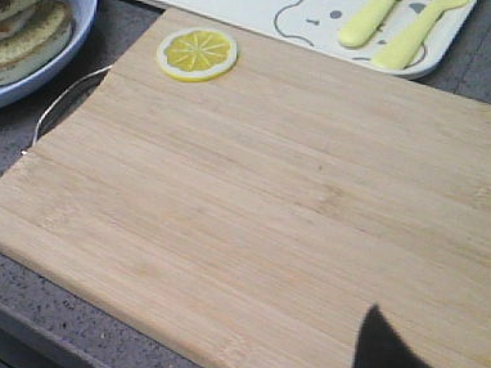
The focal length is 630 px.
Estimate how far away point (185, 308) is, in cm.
33.6
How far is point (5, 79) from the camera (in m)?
0.470
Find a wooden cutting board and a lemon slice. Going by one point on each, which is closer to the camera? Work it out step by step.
Wooden cutting board: pixel (235, 214), depth ≈ 36.9 cm
Lemon slice: pixel (196, 53), depth ≈ 45.5 cm
Comparison: 36.9 < 45.5
Answer: wooden cutting board
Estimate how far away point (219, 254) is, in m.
0.353
